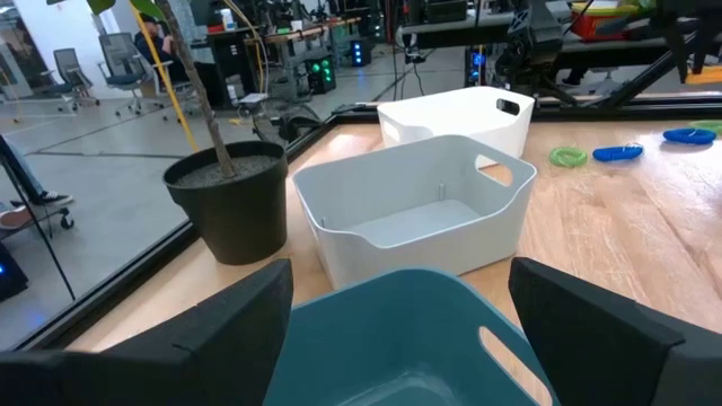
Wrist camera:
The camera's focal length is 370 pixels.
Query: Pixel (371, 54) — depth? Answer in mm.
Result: 4524 mm
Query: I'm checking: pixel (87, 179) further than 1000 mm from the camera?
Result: yes
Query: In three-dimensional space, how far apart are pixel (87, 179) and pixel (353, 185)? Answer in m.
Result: 3.345 m
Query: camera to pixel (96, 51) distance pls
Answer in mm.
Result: 4245 mm
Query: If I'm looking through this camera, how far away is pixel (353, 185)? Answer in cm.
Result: 39.6 cm
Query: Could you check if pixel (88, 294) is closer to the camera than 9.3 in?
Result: no
